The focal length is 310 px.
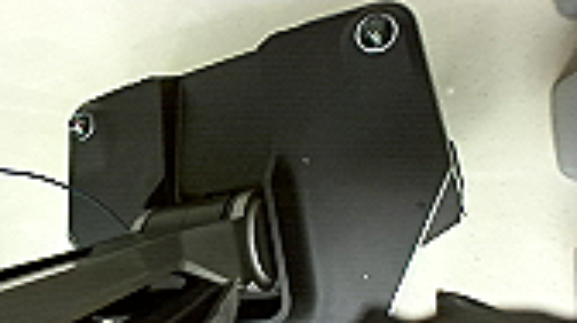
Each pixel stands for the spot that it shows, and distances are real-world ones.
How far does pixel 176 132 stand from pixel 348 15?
34.0cm

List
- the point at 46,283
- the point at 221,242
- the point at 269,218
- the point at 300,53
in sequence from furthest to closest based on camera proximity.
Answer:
the point at 300,53
the point at 269,218
the point at 221,242
the point at 46,283

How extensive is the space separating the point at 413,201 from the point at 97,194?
1.710ft

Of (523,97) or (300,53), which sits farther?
(523,97)

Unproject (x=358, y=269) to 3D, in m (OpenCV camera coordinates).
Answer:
(0.088, 0.134, 0.383)

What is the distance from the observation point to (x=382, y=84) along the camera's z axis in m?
0.408

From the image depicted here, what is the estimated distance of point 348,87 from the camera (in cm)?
42.1

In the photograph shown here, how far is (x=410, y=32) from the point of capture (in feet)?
1.328

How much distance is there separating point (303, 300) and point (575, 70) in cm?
63.2

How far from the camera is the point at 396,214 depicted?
1.257 ft

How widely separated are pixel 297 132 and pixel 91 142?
40.5 cm

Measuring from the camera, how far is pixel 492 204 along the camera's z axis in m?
0.607

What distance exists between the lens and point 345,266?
387 millimetres

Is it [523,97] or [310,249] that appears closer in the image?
[310,249]

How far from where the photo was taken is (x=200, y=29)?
0.820 metres

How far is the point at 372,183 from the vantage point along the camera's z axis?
0.397 metres

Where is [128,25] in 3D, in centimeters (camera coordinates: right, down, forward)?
(-45.7, -39.0, 89.0)

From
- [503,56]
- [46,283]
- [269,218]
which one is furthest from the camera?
[503,56]

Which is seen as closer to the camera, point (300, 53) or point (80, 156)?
point (300, 53)

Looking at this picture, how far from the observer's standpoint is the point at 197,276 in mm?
298

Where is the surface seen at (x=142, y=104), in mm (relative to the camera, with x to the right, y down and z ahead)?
(-256, -100, 547)

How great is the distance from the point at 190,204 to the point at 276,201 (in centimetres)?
10.8

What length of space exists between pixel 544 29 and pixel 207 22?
73.8cm
